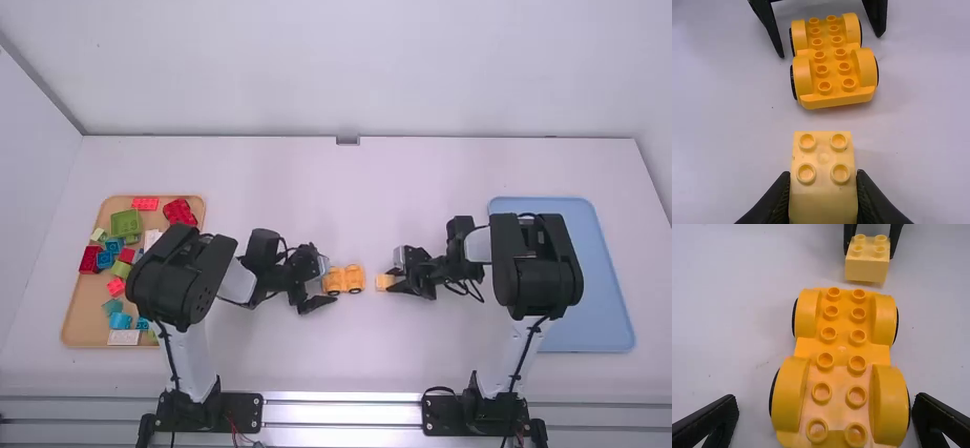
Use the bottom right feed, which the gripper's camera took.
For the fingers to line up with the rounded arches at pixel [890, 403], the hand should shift 2.5 cm to the right.
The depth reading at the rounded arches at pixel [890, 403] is 7.1 cm.
